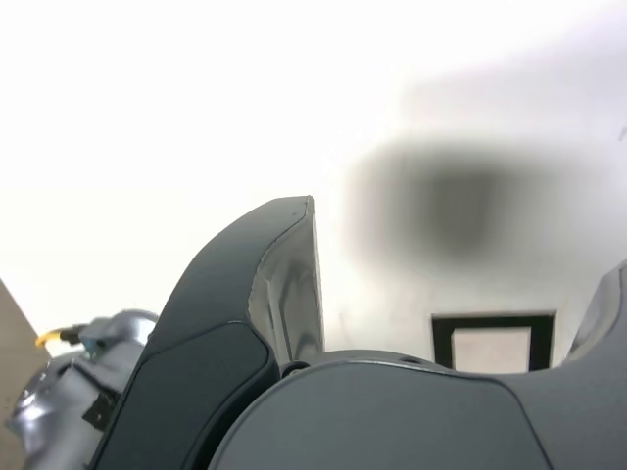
> Between pixel 561,20 and pixel 186,229, what's the distance? Report lengths in m. Number only.
0.309
> Nearer to camera: pixel 186,229, or pixel 463,235?
pixel 463,235
> What depth does the camera see pixel 18,87 at? Report lengths in m. Number only.
0.313
> Is pixel 550,217 nearer to the point the photo was taken from than pixel 561,20? (Y/N)
N.
> Guess how far pixel 119,101 is from the lens. Report lengths in m. Number only.
0.300
> From the camera, how far is pixel 562,335? Report lengths in m. Number only.
0.313
